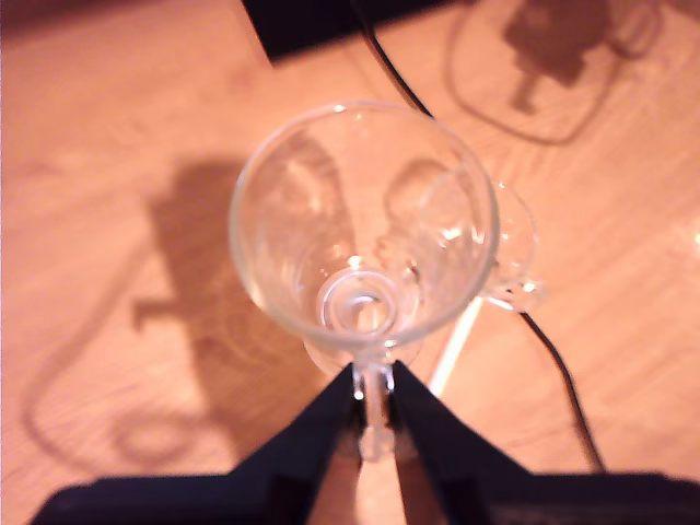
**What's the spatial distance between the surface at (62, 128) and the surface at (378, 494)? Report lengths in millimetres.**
331 mm.

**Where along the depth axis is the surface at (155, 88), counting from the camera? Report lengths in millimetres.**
360 mm.

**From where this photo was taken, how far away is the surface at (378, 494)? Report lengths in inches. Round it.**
13 in.

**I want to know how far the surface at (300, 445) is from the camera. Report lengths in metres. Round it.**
0.09 m.

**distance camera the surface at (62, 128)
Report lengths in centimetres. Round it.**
35 cm.

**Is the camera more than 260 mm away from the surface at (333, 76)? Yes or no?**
Yes.

